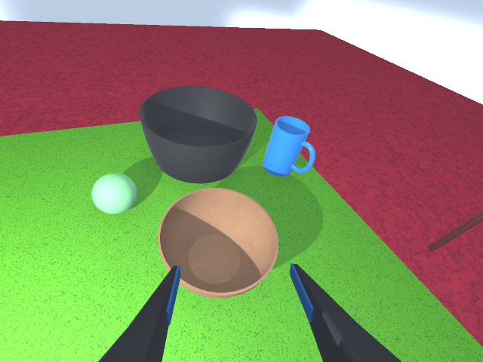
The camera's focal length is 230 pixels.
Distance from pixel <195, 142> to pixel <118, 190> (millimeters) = 240
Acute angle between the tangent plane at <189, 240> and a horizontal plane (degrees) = 51
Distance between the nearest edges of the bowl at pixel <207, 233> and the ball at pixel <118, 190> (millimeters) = 84
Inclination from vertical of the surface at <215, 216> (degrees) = 33
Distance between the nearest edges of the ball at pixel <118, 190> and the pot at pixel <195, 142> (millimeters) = 65
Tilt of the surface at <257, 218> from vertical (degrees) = 16
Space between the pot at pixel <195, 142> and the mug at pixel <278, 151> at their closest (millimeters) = 36
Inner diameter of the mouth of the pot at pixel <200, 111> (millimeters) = 218
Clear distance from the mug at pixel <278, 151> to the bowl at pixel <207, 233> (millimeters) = 156
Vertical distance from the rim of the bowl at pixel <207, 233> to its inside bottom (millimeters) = 71
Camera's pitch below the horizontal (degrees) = 45
